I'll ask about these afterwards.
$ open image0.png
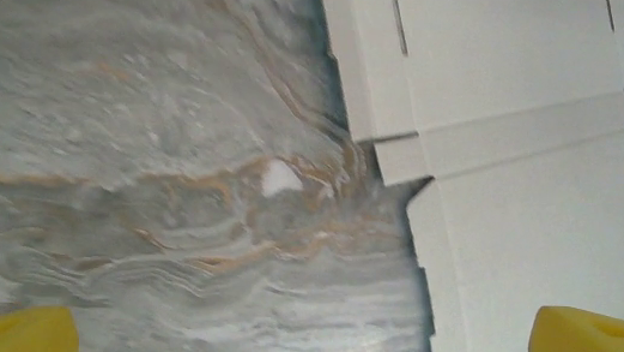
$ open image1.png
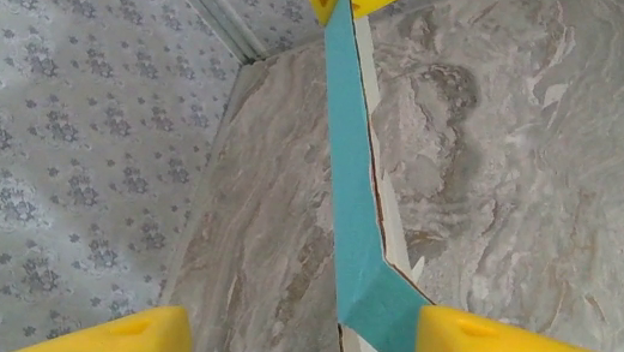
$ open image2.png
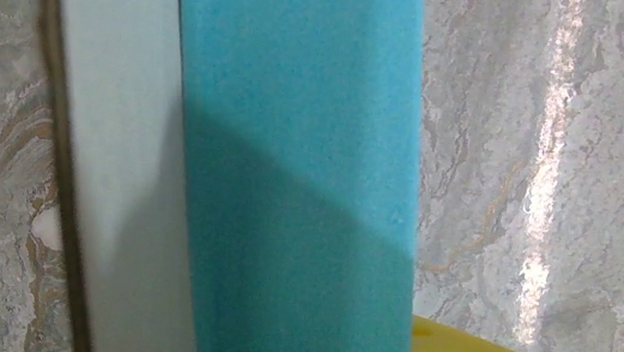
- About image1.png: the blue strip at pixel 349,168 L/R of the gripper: right
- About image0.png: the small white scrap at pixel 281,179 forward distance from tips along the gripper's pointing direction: 141 mm
